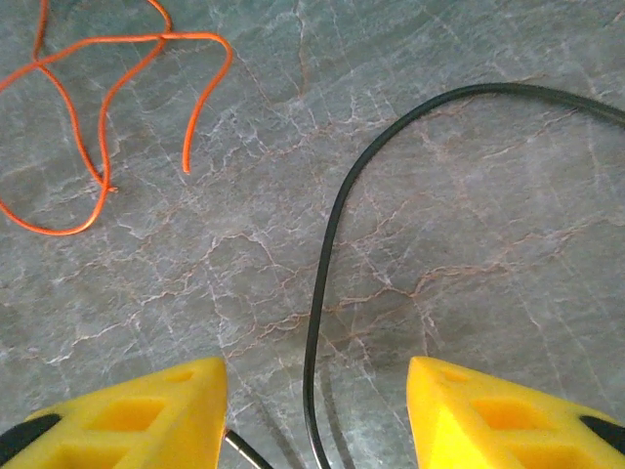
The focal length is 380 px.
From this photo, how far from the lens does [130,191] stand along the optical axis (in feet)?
0.49

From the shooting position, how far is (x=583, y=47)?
0.12 meters

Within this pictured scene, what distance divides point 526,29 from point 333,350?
126 millimetres

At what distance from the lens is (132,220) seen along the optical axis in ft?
0.49

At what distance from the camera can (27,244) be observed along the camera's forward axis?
0.517ft

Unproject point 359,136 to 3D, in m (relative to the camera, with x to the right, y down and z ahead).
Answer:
(0.015, -0.033, 0.134)

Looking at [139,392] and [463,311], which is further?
[463,311]

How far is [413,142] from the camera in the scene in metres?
0.13

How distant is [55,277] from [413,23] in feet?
0.56

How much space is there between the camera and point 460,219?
0.412 ft

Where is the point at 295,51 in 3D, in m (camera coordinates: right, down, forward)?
(-0.008, -0.067, 0.141)

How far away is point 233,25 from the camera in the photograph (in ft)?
0.48

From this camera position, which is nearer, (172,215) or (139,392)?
(139,392)

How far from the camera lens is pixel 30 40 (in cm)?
16.5

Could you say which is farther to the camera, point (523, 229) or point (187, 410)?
point (523, 229)

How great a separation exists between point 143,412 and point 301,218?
0.08 metres

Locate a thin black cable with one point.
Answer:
(332, 225)

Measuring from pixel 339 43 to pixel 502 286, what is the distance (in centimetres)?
10.1
